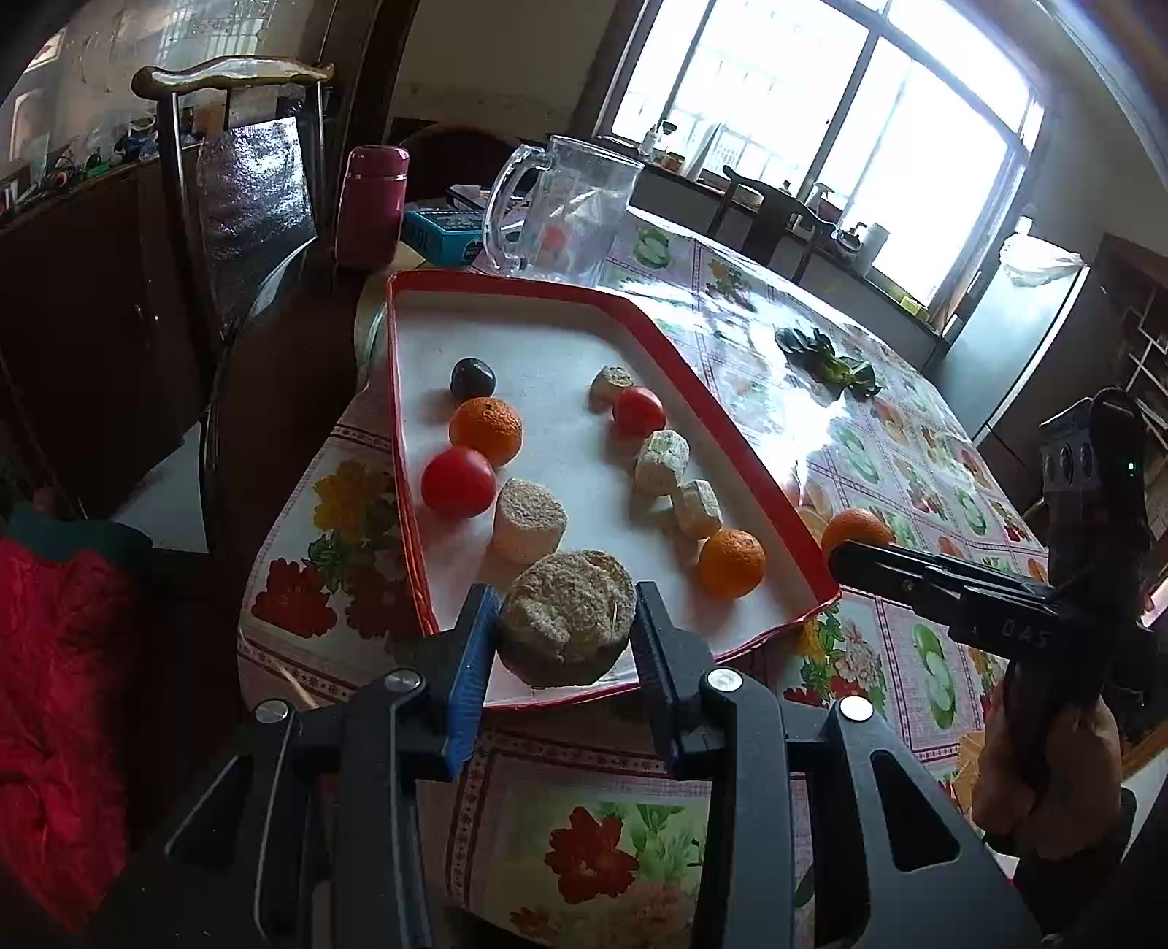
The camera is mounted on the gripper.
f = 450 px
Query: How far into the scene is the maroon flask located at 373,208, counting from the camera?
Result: 36.1 cm.
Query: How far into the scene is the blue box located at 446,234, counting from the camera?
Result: 36.0 cm.
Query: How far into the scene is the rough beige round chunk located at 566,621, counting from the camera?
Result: 10.3 cm.
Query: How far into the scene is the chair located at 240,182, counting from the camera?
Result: 37.8 cm.
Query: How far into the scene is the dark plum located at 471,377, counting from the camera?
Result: 24.4 cm.
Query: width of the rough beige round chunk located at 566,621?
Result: 3.3 cm or so.
